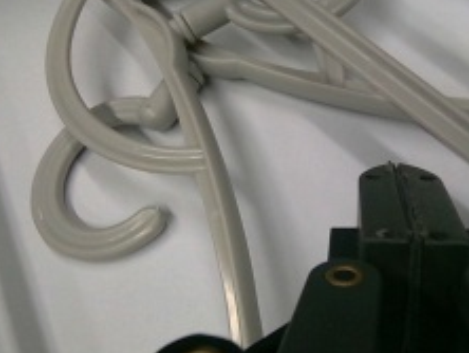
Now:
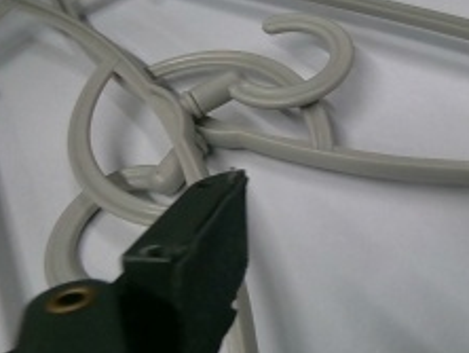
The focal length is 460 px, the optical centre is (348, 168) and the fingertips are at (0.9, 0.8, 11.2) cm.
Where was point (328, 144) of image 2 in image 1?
[339, 77]
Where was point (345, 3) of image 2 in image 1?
out of view
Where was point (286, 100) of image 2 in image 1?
[291, 24]
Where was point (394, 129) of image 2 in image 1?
[415, 60]
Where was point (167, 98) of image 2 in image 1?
[156, 19]
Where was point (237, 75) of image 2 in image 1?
out of view
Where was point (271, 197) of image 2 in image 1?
[276, 136]
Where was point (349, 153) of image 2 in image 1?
[363, 89]
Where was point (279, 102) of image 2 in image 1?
[284, 26]
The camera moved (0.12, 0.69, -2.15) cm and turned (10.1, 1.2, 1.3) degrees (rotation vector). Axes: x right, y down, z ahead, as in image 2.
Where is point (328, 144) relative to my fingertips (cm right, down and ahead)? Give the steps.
Match in image 1: (339, 77)
Lens distortion: small
With the camera's turn undone = (339, 77) rotated by (-10.1, -1.2, -1.3) degrees = (328, 160)
Disparity in y = 160 - 144 = 16 px
Pixels from centre = 160 - 168 = -8 px
Depth = (focal length * move down - pixels from centre * move ahead) / disparity = (460 * 0.69 - (-8) * (-2.15)) / 16 = (317.4 - 17.2) / 16 = 300.2 / 16 = 18.8 cm
Right of the camera = (x - centre x) * depth / focal length = (328 - 348) * 18.8 / 460 = -0.8 cm
Down from the camera = (y - centre y) * depth / focal length = (144 - 168) * 18.8 / 460 = -1.0 cm
Offset = (right, down, depth) - fingertips = (-0.8, -1.0, 18.8) - (0.9, 0.8, 11.2) = (-1.7, -1.8, 7.6) cm
If I closed now, would that point be between the fingertips? no
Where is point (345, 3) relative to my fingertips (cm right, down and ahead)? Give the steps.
Match in image 1: out of view, so can't triangulate
Estimated depth ~ 24.7 cm
Right of the camera = (x - centre x) * depth / focal length = (345 - 348) * 24.7 / 460 = -0.2 cm
Down from the camera = (y - centre y) * depth / focal length = (3 - 168) * 24.7 / 460 = -8.9 cm
Offset = (right, down, depth) - fingertips = (-0.2, -8.9, 24.7) - (0.9, 0.8, 11.2) = (-1.1, -9.7, 13.5) cm
If I closed now, would that point be between the fingertips? no
